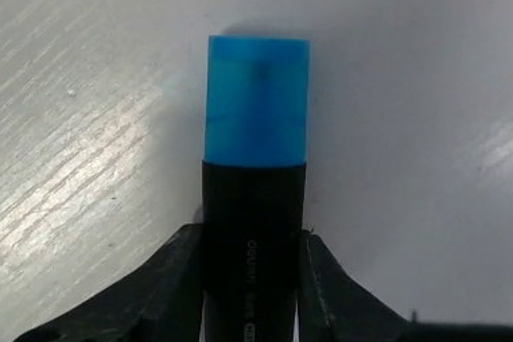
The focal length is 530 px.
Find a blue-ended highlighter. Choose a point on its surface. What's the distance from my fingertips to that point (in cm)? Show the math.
Where the fingertips would meet: at (250, 243), depth ≈ 14.9 cm
Blue-ended highlighter: at (259, 74), depth ≈ 12.7 cm
Ahead = object depth - fingertip depth = 12.7 - 14.9 = -2.2 cm
Right of the fingertips ≈ 0.3 cm
Down from the fingertips ≈ -4.3 cm
Distance = √(ahead² + right² + down²) = √((-2.2)² + 0.3² + (-4.3)²) = 4.8 cm
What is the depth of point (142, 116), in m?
0.14
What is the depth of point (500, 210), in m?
0.16
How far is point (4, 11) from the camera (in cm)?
13.5
